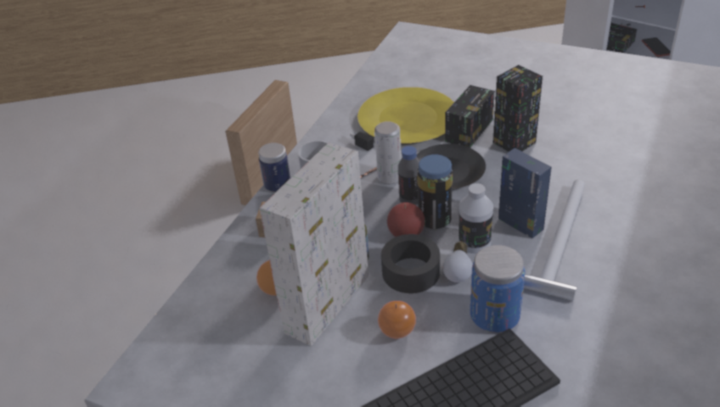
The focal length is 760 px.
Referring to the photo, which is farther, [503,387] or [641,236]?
[641,236]

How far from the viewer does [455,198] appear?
1.600 meters

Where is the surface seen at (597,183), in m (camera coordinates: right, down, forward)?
(0.504, -0.042, 1.608)

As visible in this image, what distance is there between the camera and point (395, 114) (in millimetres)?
1854

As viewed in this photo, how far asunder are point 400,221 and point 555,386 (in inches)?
16.92

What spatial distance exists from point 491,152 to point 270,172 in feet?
1.646

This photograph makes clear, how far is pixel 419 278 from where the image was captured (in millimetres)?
1378

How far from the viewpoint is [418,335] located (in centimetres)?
132.5

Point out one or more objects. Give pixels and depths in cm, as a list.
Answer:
- bottle [408, 175]: 154.1 cm
- bulb [458, 264]: 138.1 cm
- jar [273, 166]: 160.6 cm

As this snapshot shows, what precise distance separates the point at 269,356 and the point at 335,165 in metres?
0.357

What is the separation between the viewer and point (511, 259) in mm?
1263

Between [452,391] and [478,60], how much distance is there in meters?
1.081

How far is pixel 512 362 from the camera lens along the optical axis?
4.098ft

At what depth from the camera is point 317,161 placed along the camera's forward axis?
1.237 m

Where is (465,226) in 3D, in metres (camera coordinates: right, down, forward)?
(0.200, 0.044, 1.436)

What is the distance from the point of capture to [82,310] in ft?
8.772

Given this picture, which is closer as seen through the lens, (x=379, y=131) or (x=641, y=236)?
(x=641, y=236)
